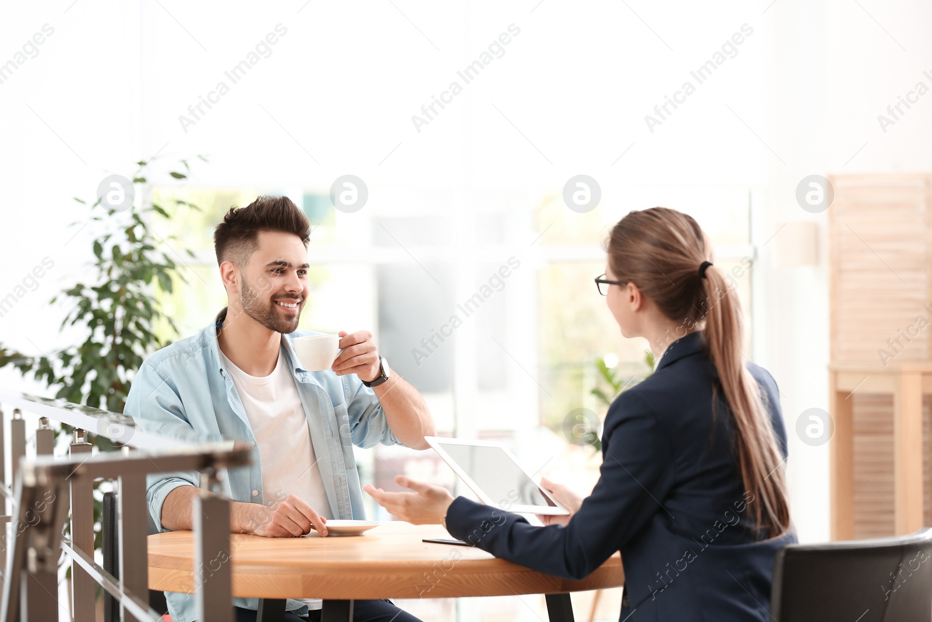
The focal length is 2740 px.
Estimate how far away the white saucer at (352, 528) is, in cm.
487.6
